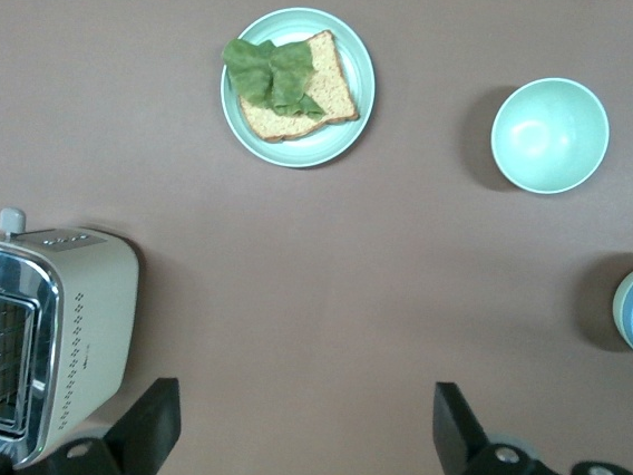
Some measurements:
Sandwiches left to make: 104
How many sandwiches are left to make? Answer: 104 sandwiches
How far apart, point to point, are the point at <585, 204> and the point at <590, 436>, in cm? Answer: 32.2
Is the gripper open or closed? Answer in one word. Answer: Open
what's the real distance the point at <234, 58> to the point at <25, 468>
In cm, please. Answer: 52.4
How much distance lies between the point at <339, 367> and the green bowl at <619, 304>, point to point, in cm? Answer: 37.2
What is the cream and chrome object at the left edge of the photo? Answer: A toaster
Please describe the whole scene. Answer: A plain grey-brown surface is seen from above, with a slice of bread and a green leaf on a pale green plate near the top. An empty mint-coloured bowl sits at the upper right, a toaster is at the left, and a round item is cut off by the right edge. Two dark gripper fingers show at the bottom.
